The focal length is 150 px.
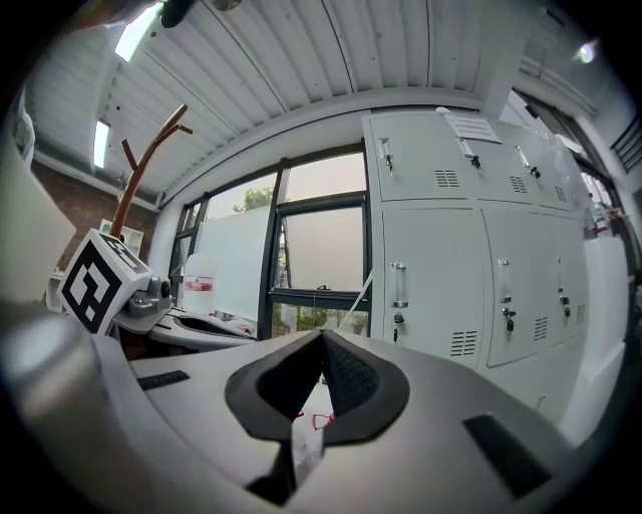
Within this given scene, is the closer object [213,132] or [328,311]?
[328,311]

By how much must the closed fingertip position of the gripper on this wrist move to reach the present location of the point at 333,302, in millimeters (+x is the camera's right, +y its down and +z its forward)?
(83, 303, 991)

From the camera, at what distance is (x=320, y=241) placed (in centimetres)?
135.5

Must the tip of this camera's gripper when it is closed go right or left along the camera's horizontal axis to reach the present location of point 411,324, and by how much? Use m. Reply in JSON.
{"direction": "right", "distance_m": 0.216}

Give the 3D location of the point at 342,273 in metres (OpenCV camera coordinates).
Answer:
(0.159, 0.154, 1.239)

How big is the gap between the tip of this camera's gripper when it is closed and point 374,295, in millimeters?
287

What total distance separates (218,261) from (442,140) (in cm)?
144.0

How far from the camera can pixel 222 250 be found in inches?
68.34

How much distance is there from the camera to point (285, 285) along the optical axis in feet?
4.603

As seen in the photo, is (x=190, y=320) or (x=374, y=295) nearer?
(x=190, y=320)

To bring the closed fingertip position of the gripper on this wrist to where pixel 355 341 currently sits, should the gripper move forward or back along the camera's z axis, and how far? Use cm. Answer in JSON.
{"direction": "back", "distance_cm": 2.0}

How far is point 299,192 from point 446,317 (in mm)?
1581

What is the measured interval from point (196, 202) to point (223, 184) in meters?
0.923

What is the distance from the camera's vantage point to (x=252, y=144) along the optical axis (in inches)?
56.37

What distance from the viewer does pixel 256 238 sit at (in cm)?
155.2

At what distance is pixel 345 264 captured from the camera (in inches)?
48.90

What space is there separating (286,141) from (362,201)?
1076mm

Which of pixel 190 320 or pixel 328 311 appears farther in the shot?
pixel 328 311

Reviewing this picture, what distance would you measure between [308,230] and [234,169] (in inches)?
57.16

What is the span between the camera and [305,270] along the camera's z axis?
137.4 cm

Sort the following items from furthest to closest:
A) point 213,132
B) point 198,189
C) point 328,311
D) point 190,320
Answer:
1. point 198,189
2. point 213,132
3. point 328,311
4. point 190,320

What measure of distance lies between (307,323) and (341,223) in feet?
3.073

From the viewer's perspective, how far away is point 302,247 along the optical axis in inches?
55.69

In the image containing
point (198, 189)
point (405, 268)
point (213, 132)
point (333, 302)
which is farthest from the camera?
point (198, 189)

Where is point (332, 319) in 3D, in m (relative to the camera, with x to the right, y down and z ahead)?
(0.076, 0.536, 1.196)

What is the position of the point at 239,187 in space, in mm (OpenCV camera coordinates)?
(-1212, -978, 1918)

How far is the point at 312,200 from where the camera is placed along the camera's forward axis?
4.371ft
